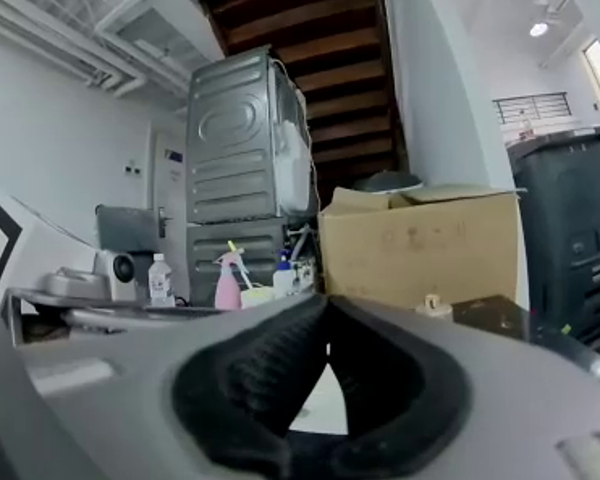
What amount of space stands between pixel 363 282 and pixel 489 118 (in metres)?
0.732

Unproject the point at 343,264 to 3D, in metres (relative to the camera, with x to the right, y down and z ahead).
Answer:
(0.114, 0.066, 0.650)

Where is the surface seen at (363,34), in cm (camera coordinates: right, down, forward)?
(44.1, -148.7, 132.4)

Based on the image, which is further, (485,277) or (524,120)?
(524,120)

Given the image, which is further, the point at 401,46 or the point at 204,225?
the point at 401,46

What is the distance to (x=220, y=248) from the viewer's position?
1076mm

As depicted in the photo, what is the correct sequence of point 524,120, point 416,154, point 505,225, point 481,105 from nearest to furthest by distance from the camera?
point 505,225
point 481,105
point 524,120
point 416,154

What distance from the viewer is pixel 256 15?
129.7 cm

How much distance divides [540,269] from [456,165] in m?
0.598

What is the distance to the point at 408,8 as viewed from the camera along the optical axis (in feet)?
3.074

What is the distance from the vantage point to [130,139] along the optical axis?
2.121 metres

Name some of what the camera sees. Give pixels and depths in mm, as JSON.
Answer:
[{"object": "pink spray bottle", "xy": [228, 283], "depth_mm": 718}]

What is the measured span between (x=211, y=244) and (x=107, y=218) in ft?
4.664

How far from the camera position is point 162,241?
253.5cm

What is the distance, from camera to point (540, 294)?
2.525ft

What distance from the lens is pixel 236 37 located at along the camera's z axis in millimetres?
1411

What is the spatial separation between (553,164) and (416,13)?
1.062 metres

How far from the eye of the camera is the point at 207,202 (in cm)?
107.8
